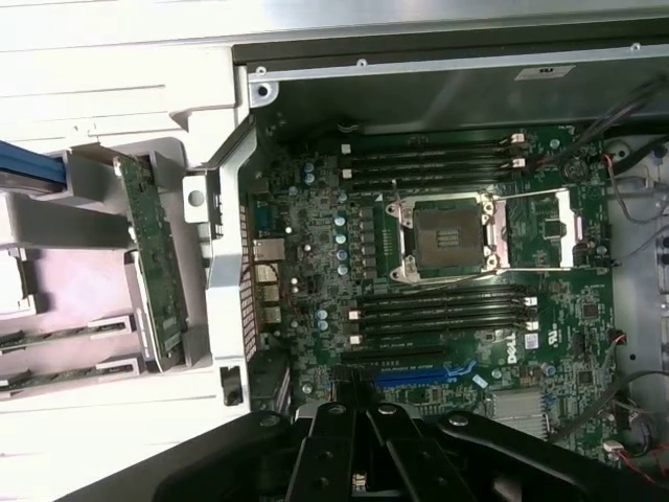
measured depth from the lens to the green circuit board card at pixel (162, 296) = 31.0 centimetres.
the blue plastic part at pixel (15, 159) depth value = 27.6 centimetres.
